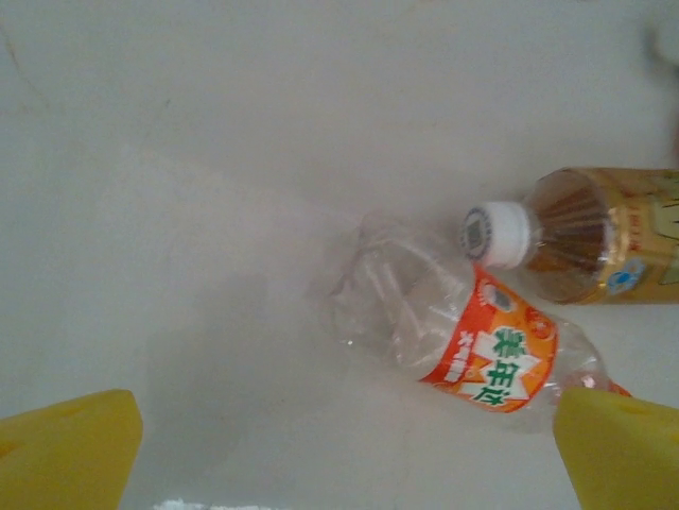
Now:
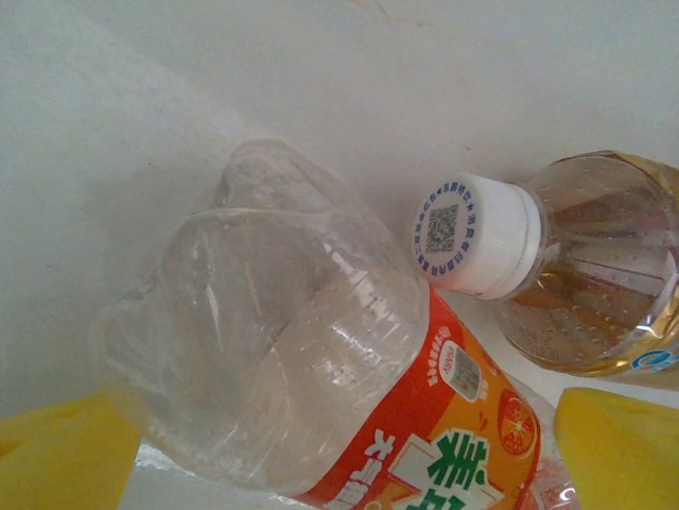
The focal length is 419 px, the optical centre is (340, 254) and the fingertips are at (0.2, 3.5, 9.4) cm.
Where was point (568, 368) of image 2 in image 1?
[575, 300]
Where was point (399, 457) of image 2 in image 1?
[476, 343]
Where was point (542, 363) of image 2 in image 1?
[561, 301]
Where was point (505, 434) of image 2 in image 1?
[532, 328]
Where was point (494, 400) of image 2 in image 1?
[522, 311]
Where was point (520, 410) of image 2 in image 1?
[540, 317]
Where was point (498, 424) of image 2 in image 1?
[526, 323]
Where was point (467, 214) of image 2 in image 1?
[485, 223]
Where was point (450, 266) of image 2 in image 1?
[483, 253]
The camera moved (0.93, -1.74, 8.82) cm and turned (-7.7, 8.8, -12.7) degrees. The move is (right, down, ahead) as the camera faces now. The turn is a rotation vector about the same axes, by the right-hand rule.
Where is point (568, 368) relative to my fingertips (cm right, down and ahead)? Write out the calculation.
Same point in image 1: (575, 300)
Lens distortion: small
Without the rotation = (575, 300) rotated by (7.7, -8.8, 12.7) degrees = (486, 282)
Parallax in y = 282 - 368 = -86 px
Pixels from centre = 282 - 254 = 28 px
Depth = (focal length * move down - pixels from centre * move ahead) / parallax = (419 * (-1.74) - 28 * 8.82) / (-86) = (-729.06 - 246.96) / (-86) = -976.02 / (-86) = 11.3 cm
Right of the camera = (x - centre x) * depth / focal length = (568 - 340) * 11.3 / 419 = 6.1 cm
Down from the camera = (y - centre y) * depth / focal length = (368 - 254) * 11.3 / 419 = 3.1 cm
From the fingertips = (right, down, depth) - fingertips = (6.1, 3.1, 11.3) - (0.2, 3.5, 9.4) = (5.9, -0.4, 1.9) cm
Between the fingers? no
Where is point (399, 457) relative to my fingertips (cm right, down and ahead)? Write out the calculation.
Same point in image 1: (476, 343)
Lens distortion: small
Without the rotation = (476, 343) rotated by (7.7, -8.8, 12.7) degrees = (391, 303)
Parallax in y = 303 - 457 = -154 px
Pixels from centre = 303 - 254 = 49 px
Depth = (focal length * move down - pixels from centre * move ahead) / parallax = (419 * (-1.74) - 49 * 8.82) / (-154) = (-729.06 - 432.18) / (-154) = -1161.24 / (-154) = 7.5 cm
Right of the camera = (x - centre x) * depth / focal length = (399 - 340) * 7.5 / 419 = 1.1 cm
Down from the camera = (y - centre y) * depth / focal length = (457 - 254) * 7.5 / 419 = 3.6 cm
From the fingertips = (right, down, depth) - fingertips = (1.1, 3.6, 7.5) - (0.2, 3.5, 9.4) = (0.9, 0.1, -1.9) cm
Between the fingers? yes
